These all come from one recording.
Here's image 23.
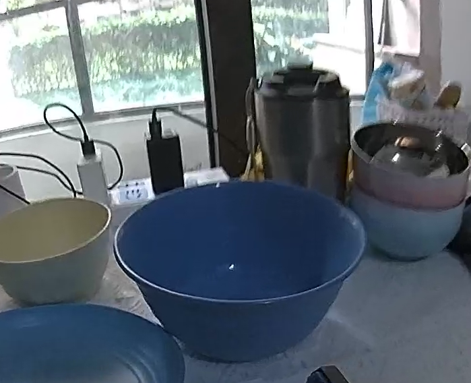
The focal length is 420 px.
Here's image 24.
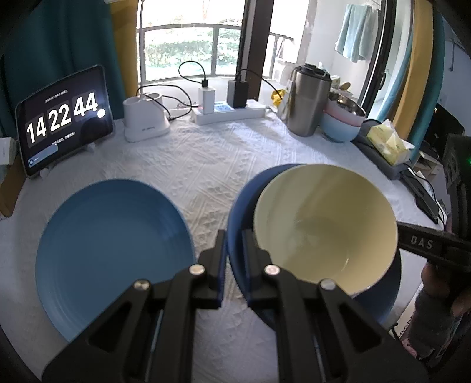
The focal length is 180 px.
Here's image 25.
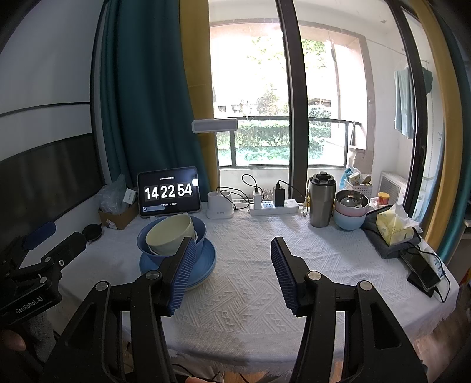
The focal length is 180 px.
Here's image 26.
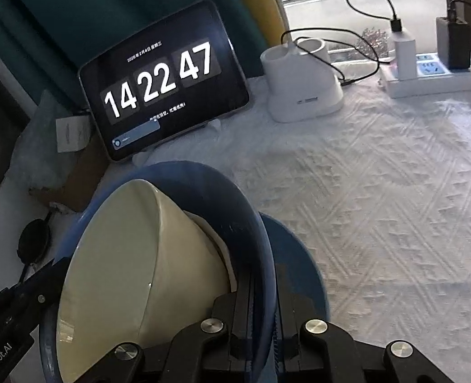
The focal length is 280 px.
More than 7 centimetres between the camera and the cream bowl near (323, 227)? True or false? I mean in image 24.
true
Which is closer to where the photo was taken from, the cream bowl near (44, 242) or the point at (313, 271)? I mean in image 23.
the point at (313, 271)
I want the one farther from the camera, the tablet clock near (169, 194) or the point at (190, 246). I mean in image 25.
the tablet clock near (169, 194)
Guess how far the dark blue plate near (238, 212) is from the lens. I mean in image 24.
~12.9 centimetres
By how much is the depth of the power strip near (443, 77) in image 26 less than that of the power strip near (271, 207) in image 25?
40.1 centimetres
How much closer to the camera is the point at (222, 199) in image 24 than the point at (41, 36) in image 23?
151.1 centimetres
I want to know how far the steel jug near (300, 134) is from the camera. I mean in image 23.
~35.0 centimetres
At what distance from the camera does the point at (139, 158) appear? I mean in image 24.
~28.5 centimetres
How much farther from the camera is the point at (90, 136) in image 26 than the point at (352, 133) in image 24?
5.4 centimetres
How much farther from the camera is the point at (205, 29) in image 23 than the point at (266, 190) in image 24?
44.5 centimetres
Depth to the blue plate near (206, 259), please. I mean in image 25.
~44.0 centimetres
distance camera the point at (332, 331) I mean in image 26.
~7.1 centimetres
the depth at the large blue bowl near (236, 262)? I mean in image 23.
~34.6 centimetres
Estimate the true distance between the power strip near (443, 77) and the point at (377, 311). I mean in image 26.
~29.8 centimetres
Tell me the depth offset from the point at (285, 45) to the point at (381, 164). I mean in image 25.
~130.6 centimetres
